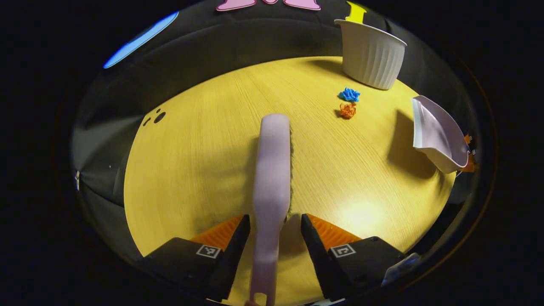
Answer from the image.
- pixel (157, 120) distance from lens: 0.323m
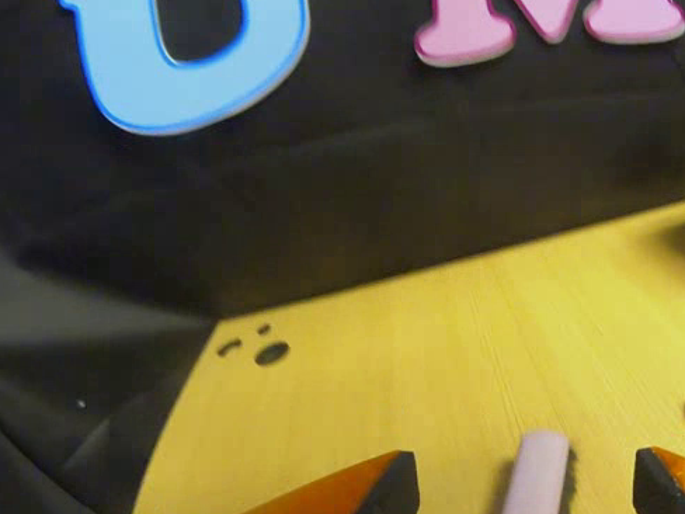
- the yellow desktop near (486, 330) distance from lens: 0.537m
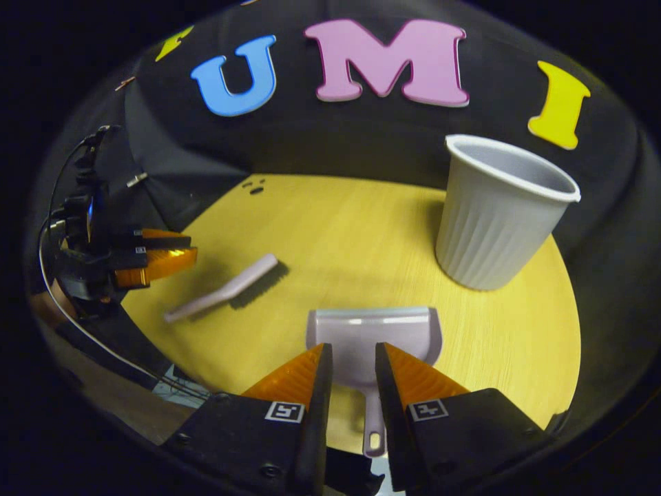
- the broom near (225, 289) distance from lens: 0.354m
